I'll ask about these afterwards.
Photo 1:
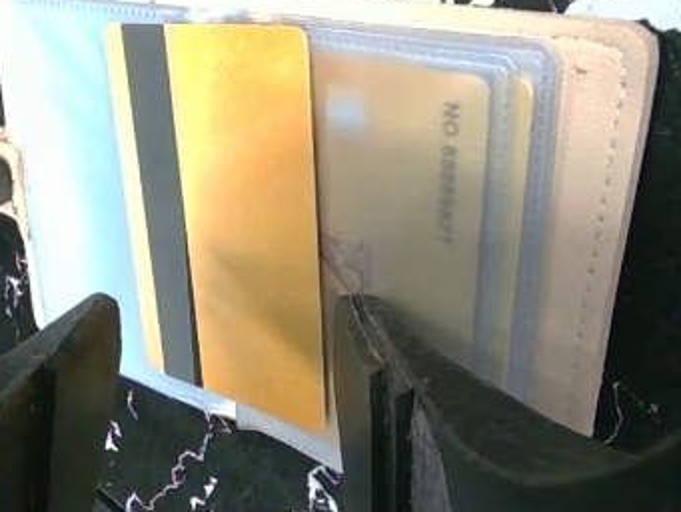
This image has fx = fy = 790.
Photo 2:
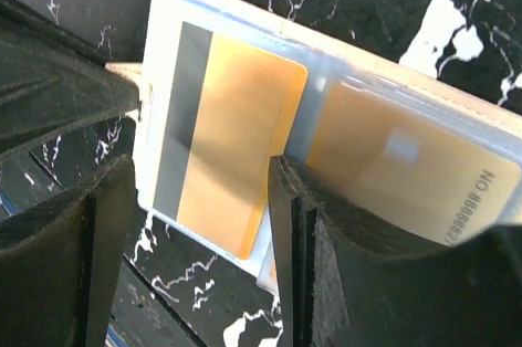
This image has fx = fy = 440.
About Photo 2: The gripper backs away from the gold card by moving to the left.
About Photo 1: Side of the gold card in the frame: left.
